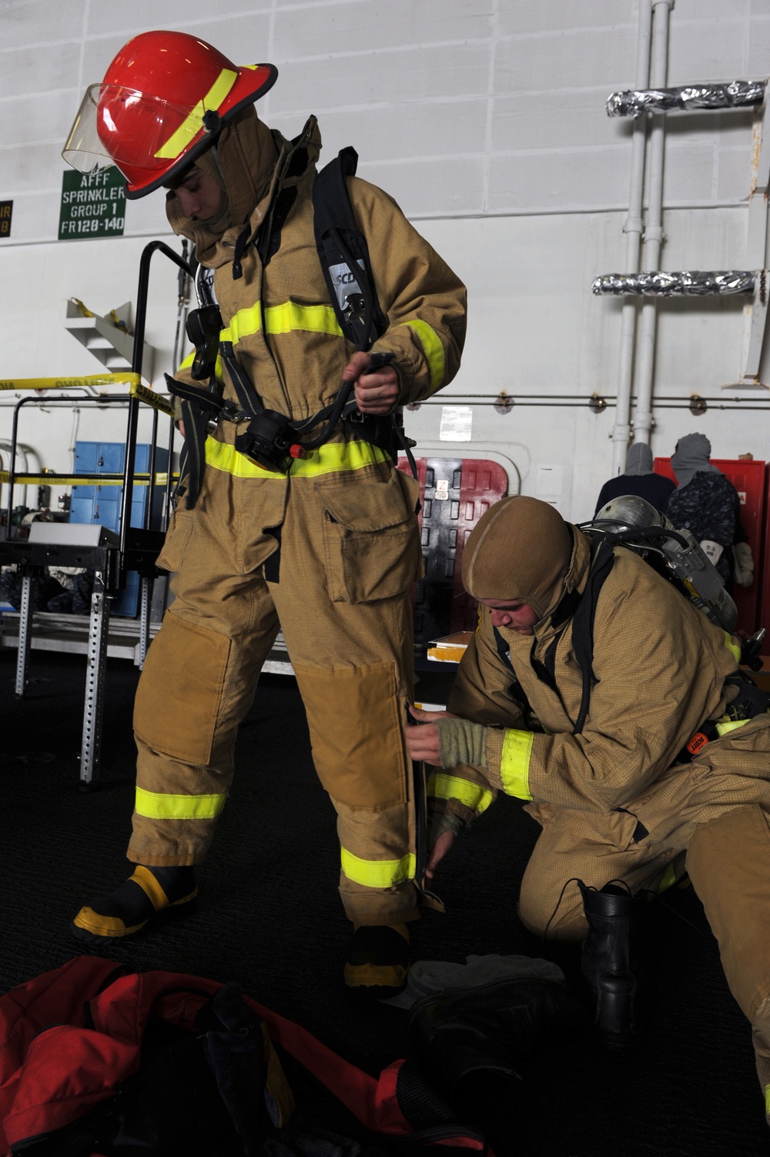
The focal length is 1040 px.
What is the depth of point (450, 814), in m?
2.188
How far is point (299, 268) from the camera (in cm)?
203.9
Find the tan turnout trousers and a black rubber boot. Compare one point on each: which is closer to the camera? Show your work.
Tan turnout trousers: pixel (322, 648), depth ≈ 200.7 cm
Black rubber boot: pixel (492, 1035), depth ≈ 170.3 cm
Depths: 170.3 < 200.7
Closer to the camera: black rubber boot
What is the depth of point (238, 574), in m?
2.068
